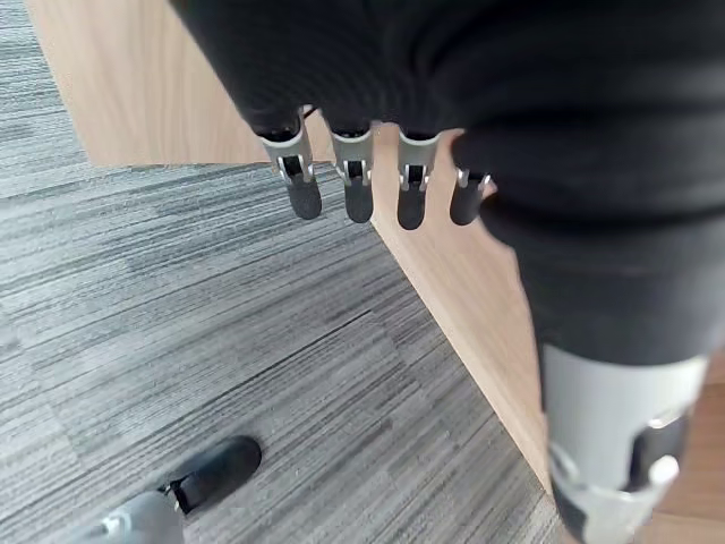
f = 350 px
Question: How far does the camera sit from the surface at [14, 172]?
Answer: 47.4 cm

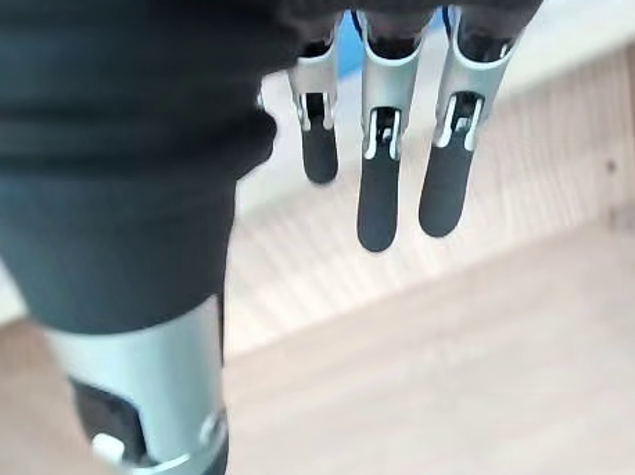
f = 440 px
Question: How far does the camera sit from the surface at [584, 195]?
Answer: 46.5 cm

